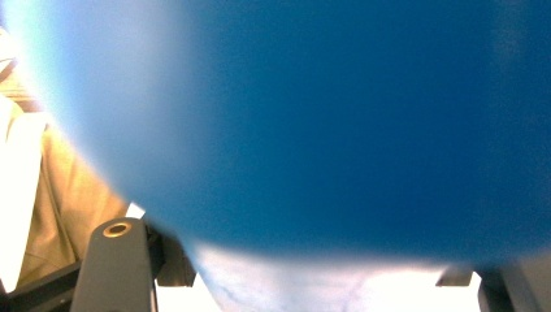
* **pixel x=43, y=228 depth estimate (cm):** 25.6
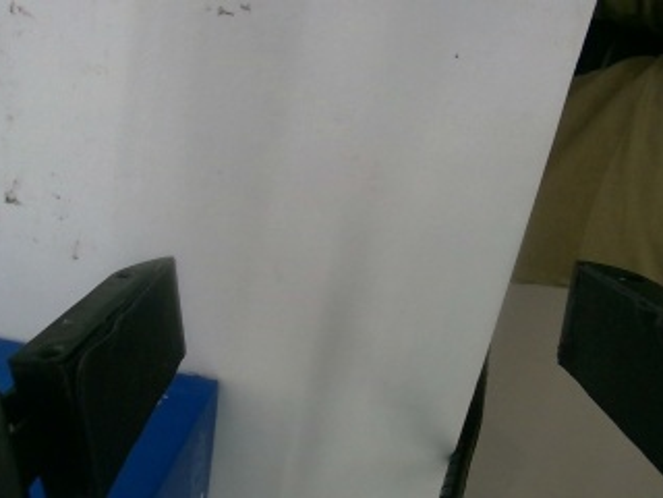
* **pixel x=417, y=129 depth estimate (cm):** 21.3
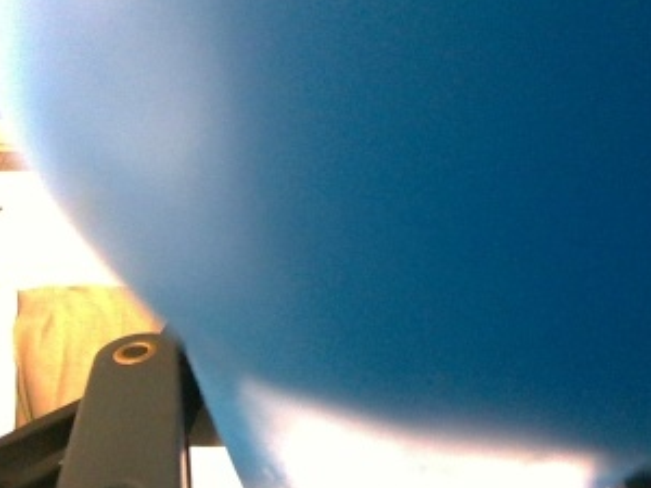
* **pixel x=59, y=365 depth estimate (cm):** 33.0
